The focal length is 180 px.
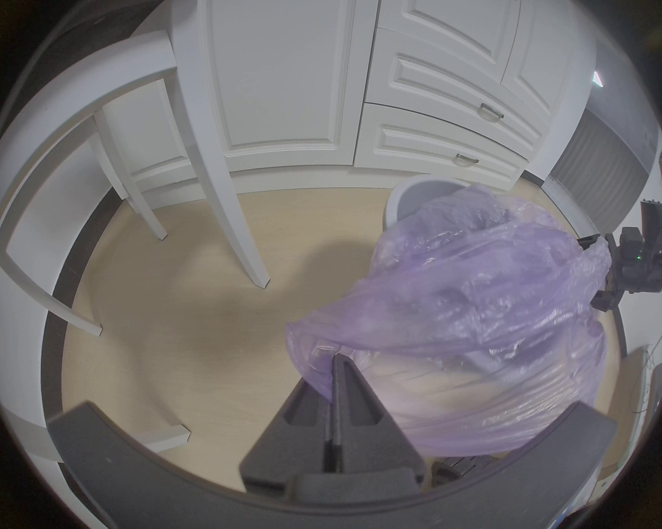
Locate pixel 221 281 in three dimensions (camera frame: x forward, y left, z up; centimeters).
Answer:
(34.1, 23.1, -3.5)

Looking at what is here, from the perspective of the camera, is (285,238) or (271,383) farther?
(285,238)

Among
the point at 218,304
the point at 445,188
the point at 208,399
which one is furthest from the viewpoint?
the point at 218,304

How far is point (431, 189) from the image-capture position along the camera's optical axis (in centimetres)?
18.9

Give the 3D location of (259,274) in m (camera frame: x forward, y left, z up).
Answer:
(0.306, 0.128, -0.016)

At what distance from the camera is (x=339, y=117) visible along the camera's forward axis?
35.6 cm

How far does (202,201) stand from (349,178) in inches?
18.69

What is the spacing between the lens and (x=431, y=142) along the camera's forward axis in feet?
1.37

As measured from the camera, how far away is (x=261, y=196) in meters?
0.50

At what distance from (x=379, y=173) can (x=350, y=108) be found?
8.68 inches

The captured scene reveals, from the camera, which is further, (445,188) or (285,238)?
(285,238)

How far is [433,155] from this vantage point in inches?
18.02

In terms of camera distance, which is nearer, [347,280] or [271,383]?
[271,383]

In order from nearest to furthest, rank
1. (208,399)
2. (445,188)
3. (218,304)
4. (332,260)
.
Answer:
(445,188) < (208,399) < (218,304) < (332,260)

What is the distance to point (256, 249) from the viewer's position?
268 mm

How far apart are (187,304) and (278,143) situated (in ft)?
1.43

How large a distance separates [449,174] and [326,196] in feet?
1.46

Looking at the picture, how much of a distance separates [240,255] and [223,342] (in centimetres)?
16.5

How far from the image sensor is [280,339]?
0.29 m

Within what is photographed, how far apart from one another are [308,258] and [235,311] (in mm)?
186

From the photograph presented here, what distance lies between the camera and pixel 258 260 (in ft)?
0.94

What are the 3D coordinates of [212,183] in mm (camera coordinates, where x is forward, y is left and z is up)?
(150, 119, 83)

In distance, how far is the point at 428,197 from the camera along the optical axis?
0.645ft
